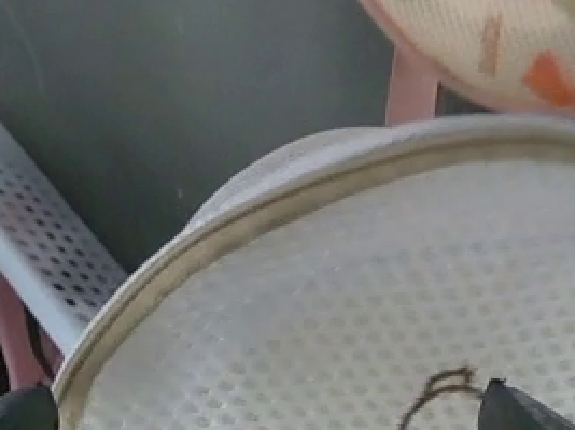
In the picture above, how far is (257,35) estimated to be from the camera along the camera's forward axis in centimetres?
41.1

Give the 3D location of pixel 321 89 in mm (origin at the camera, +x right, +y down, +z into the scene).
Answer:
(16, -57, 391)

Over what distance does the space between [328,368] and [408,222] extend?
3.3 centimetres

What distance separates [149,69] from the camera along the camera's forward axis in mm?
453

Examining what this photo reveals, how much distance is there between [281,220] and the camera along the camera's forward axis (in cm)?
15.5

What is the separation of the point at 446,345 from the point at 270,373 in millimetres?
36

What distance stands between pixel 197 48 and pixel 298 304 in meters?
0.294

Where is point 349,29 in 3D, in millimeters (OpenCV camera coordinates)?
(28, -82, 381)

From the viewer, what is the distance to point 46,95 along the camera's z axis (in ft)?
1.651

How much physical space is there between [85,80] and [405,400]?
0.360m

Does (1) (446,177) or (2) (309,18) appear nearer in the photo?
(1) (446,177)

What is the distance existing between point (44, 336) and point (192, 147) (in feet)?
0.401

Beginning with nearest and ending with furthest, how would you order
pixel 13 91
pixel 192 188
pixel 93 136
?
pixel 192 188, pixel 93 136, pixel 13 91

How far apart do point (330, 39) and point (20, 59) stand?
0.724ft

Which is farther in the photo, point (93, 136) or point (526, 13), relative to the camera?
point (93, 136)

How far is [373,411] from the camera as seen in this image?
16.9cm

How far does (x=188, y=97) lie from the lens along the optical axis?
439mm

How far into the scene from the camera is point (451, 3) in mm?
322

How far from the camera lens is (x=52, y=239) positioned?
43.1 cm

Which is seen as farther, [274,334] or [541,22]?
[541,22]

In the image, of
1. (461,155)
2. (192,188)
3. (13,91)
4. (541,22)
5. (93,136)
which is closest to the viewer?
(461,155)

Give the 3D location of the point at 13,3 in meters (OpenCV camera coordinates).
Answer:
(-0.164, -0.126, 0.516)

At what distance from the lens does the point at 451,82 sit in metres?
0.334
